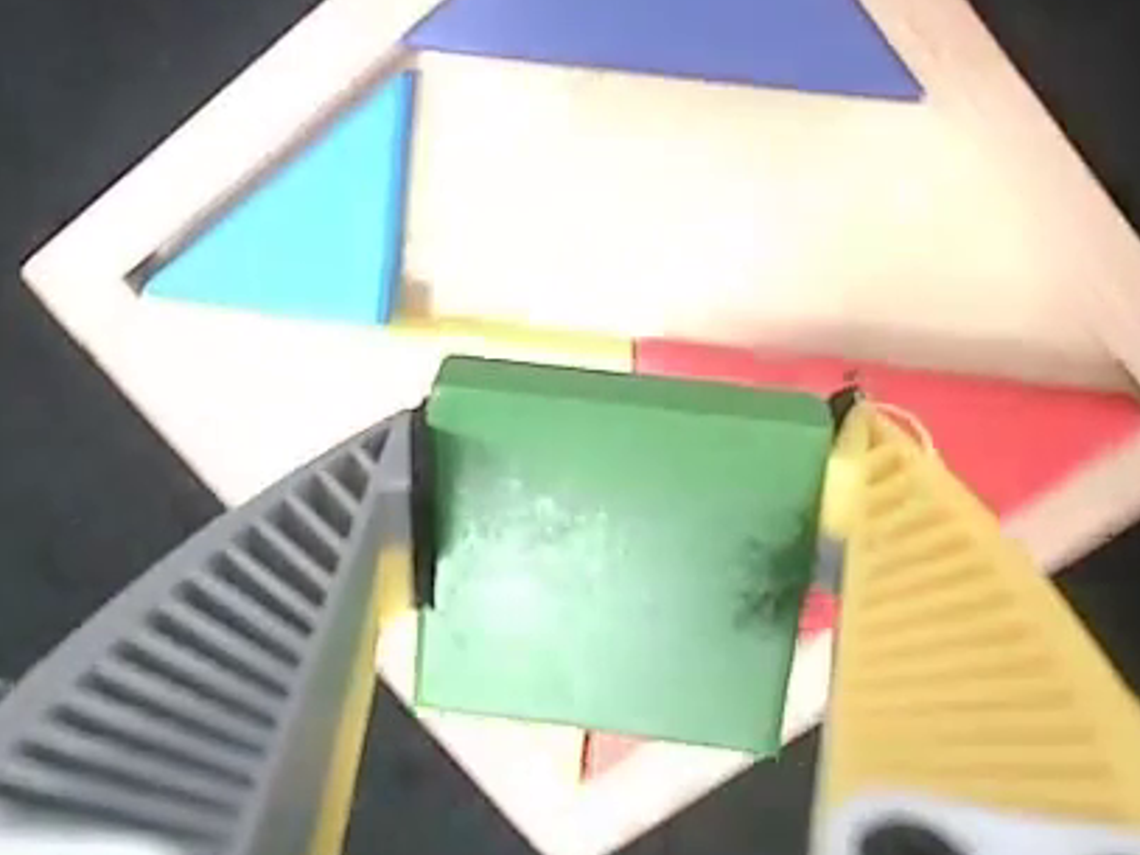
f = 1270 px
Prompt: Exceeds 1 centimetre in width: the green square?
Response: Yes.

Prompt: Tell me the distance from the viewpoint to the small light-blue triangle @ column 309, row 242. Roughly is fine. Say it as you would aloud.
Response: Seventeen centimetres.

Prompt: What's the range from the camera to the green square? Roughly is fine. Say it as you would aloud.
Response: Twelve centimetres.

